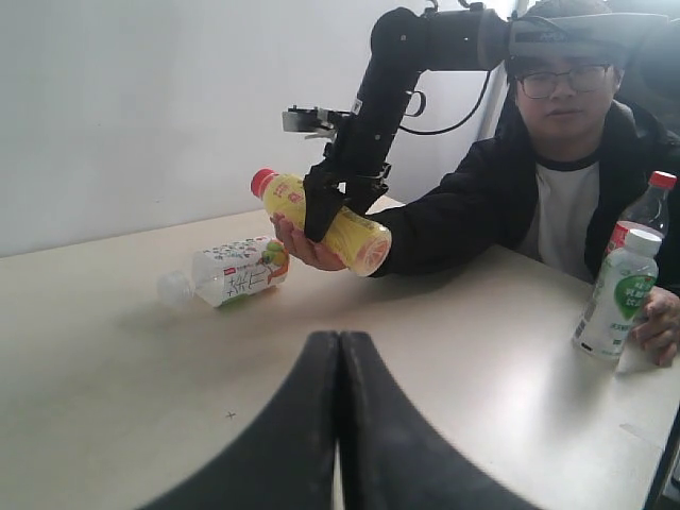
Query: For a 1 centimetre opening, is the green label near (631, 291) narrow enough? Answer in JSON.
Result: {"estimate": false}
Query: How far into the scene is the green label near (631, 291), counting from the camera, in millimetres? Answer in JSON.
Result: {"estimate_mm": 648}
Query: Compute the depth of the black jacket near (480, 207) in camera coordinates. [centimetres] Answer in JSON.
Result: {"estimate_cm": 89.6}
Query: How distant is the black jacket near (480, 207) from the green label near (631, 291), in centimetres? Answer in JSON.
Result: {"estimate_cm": 29.7}
